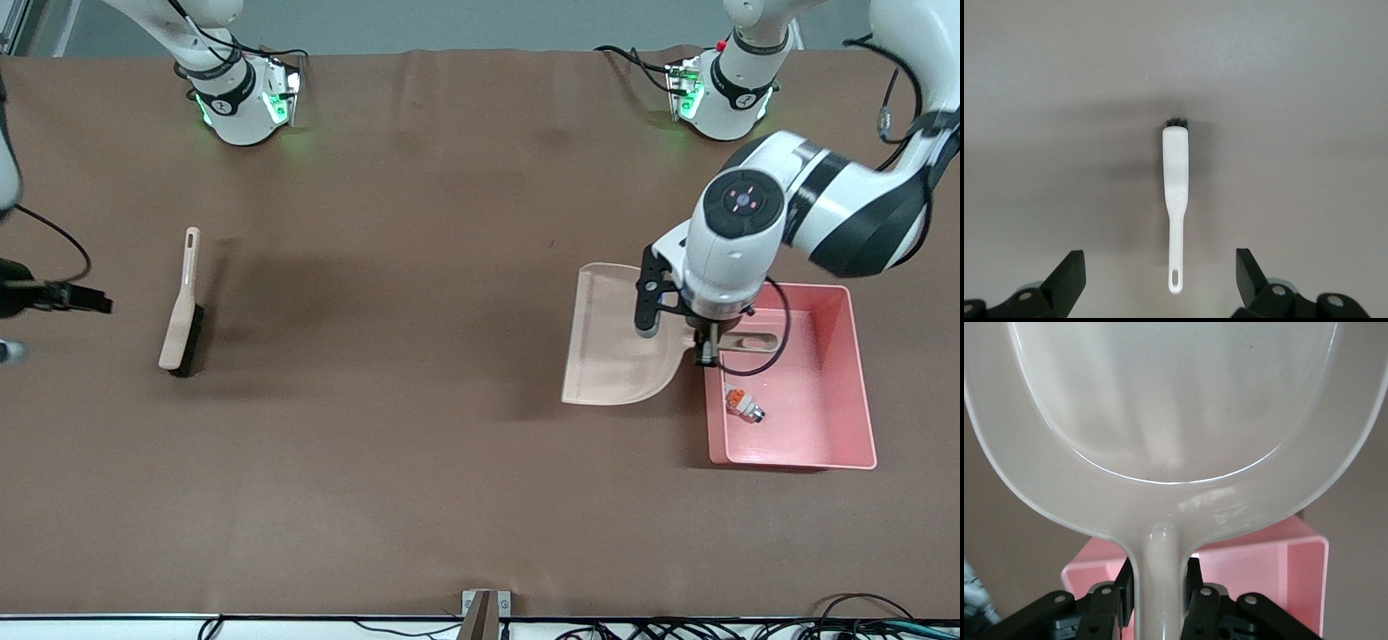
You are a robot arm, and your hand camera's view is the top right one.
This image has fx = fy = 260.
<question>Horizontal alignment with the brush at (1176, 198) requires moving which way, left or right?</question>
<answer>Right</answer>
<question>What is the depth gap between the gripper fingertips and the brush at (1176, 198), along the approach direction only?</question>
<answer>25.1 cm</answer>
